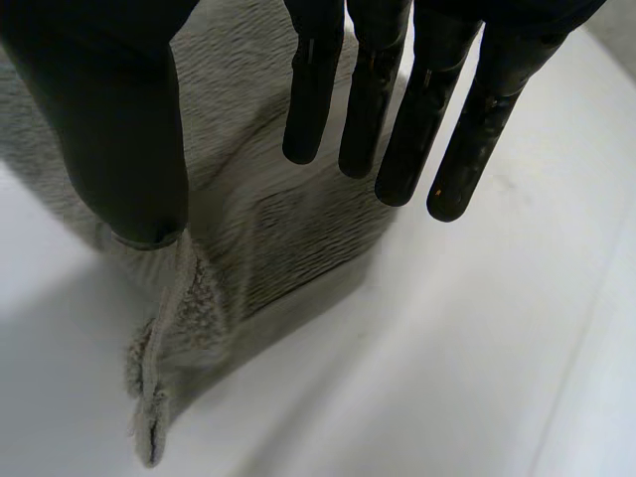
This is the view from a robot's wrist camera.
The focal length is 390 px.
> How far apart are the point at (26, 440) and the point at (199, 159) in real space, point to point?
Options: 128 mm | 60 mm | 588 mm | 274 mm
128 mm
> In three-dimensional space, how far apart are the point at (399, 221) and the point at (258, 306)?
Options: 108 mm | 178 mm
108 mm
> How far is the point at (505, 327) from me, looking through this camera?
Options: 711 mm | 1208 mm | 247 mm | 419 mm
247 mm
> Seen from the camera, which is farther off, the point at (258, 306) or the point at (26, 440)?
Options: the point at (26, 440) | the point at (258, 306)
the point at (258, 306)
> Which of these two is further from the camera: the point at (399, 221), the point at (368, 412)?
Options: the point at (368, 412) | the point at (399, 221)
the point at (399, 221)
